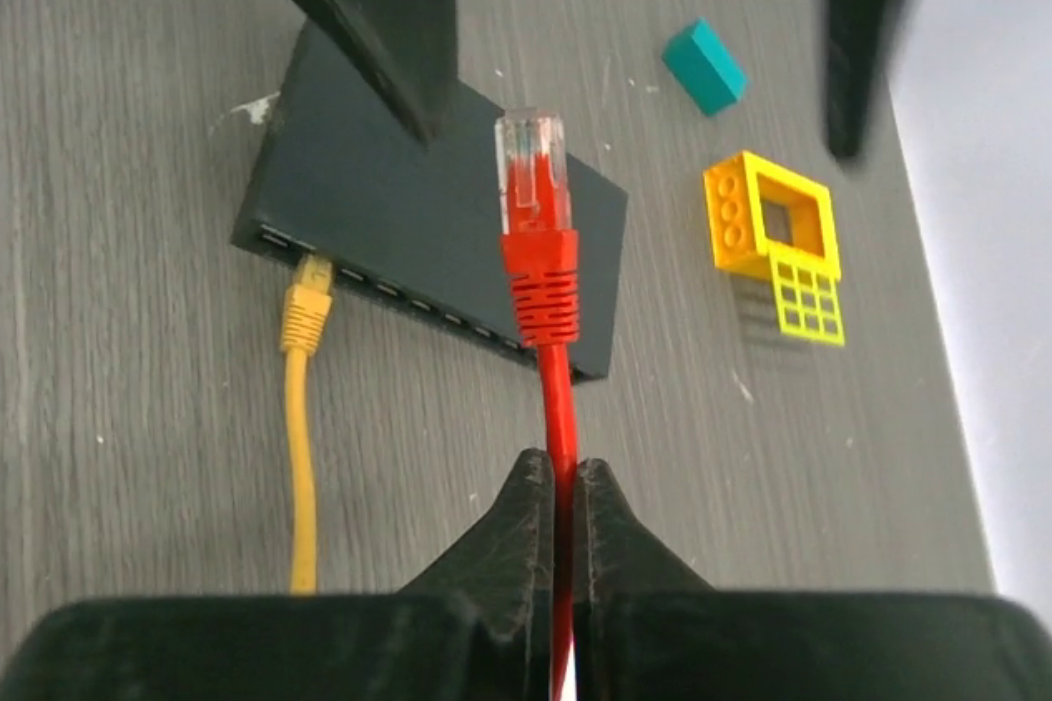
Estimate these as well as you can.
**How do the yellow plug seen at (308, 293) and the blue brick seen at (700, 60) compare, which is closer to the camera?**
the yellow plug

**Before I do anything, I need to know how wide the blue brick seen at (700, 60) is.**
3.3 cm

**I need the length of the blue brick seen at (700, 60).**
5.3 cm

